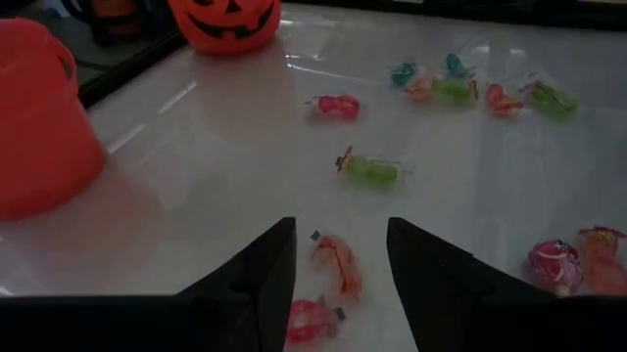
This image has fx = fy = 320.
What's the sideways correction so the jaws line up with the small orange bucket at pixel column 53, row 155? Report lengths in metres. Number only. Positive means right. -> -0.226
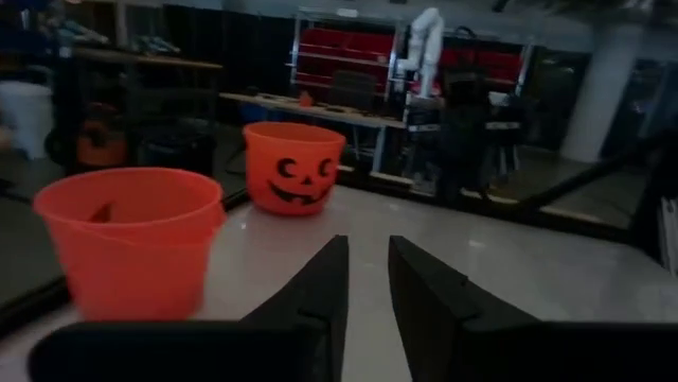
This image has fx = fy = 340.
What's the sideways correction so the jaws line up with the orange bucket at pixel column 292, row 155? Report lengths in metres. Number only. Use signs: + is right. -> -0.086
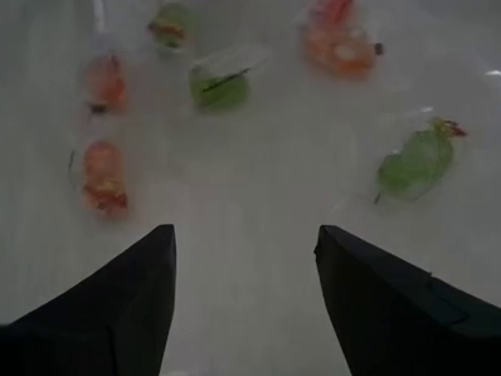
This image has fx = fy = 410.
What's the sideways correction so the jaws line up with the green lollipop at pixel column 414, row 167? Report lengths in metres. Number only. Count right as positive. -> 0.097
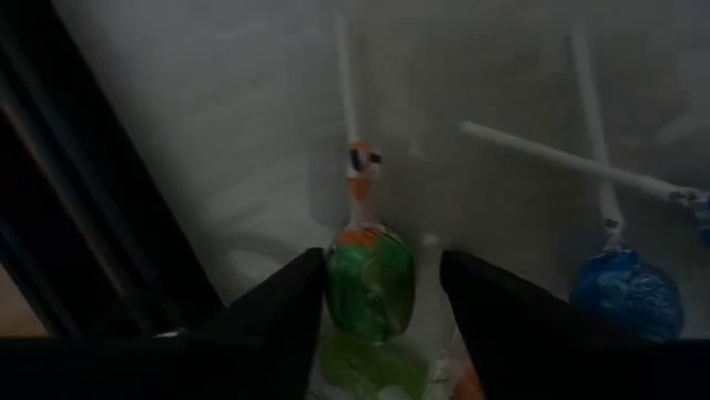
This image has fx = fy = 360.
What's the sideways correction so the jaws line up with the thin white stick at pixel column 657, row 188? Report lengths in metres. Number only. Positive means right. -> 0.061
